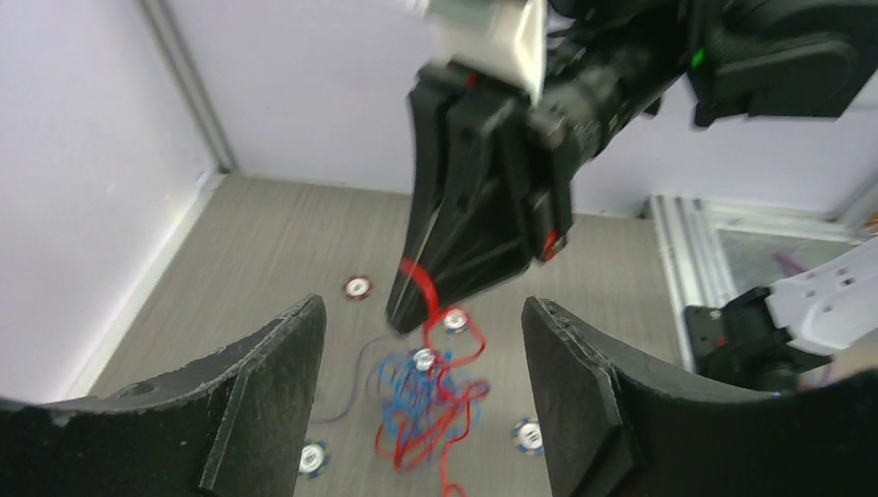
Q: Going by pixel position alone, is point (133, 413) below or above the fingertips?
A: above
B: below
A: B
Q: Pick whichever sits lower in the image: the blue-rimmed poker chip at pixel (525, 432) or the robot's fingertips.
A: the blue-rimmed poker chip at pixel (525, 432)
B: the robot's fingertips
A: A
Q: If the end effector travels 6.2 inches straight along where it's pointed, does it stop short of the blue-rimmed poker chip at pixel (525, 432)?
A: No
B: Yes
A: A
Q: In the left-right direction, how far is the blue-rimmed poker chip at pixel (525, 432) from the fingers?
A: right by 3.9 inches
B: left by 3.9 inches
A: A
